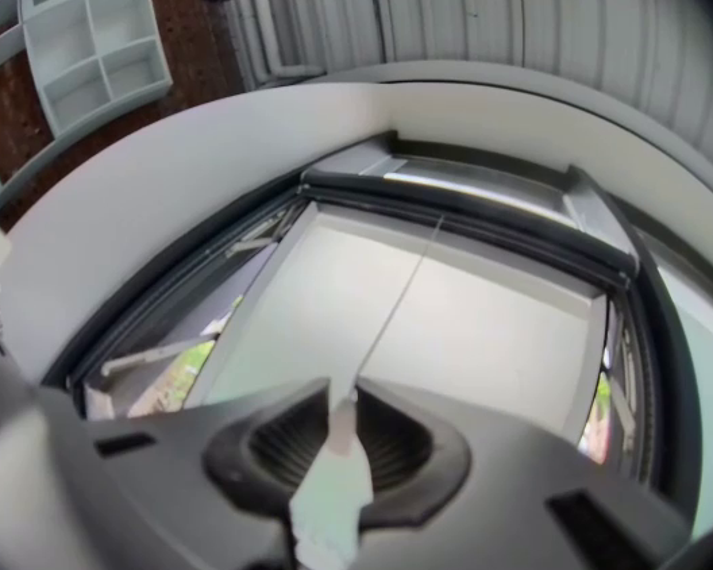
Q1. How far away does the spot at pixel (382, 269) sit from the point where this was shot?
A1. That's 48.5 cm.

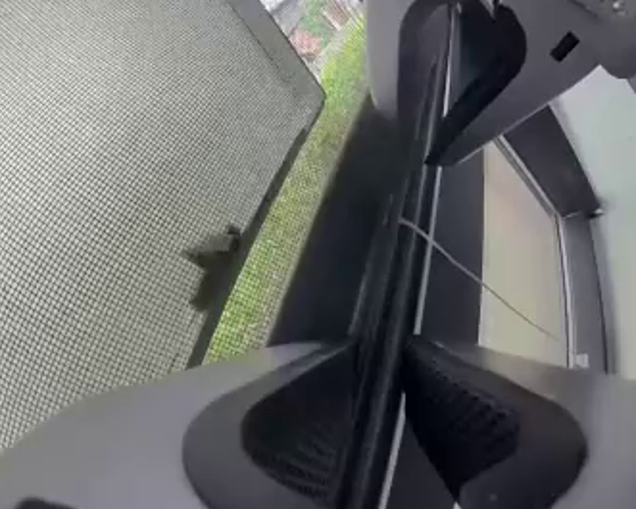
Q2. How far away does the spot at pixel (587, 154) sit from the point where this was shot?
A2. That's 62.5 cm.

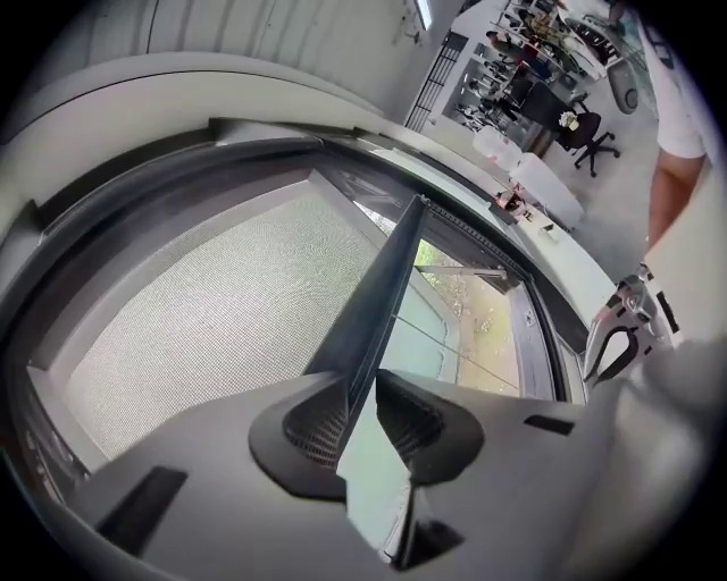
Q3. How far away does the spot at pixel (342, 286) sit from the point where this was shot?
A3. That's 41.3 cm.

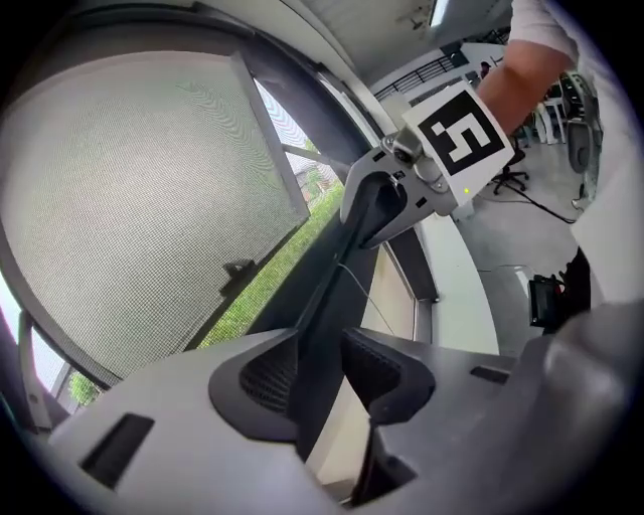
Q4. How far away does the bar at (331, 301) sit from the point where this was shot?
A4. That's 13.7 cm.

